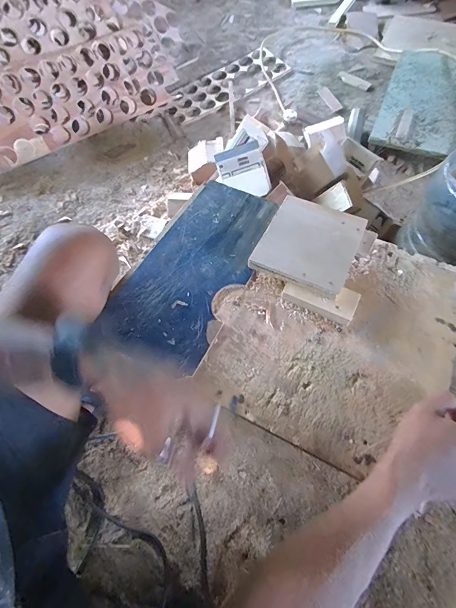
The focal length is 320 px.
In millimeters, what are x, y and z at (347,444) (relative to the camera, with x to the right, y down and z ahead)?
(132, 156, 360)

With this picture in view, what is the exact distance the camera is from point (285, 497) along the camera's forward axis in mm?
561

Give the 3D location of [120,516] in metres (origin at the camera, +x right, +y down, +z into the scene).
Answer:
(-0.188, 0.372, 0.567)

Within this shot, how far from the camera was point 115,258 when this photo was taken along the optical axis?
0.436m

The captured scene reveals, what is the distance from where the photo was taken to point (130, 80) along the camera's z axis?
114.3 centimetres

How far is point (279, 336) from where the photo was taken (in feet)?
1.411

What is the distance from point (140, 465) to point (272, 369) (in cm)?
37.6

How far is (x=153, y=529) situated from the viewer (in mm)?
553

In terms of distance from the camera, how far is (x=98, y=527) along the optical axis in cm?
56.2

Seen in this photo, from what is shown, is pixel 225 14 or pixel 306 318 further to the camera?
pixel 225 14

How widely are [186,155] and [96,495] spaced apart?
3.137 ft

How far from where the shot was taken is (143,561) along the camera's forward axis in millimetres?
531

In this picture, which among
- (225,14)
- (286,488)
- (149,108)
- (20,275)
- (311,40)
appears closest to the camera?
(20,275)

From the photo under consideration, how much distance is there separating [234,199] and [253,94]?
85.3 centimetres

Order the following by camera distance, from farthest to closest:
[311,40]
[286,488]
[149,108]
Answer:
1. [311,40]
2. [149,108]
3. [286,488]

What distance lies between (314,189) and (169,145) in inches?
24.11

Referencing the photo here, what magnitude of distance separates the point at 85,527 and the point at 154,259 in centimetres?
48.5

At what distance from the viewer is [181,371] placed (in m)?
0.403

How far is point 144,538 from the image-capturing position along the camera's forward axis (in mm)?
548

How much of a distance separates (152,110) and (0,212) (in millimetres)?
626

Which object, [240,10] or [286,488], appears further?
[240,10]

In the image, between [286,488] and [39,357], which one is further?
[286,488]

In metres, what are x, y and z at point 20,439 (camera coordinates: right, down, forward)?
(-0.264, 0.172, 0.412)
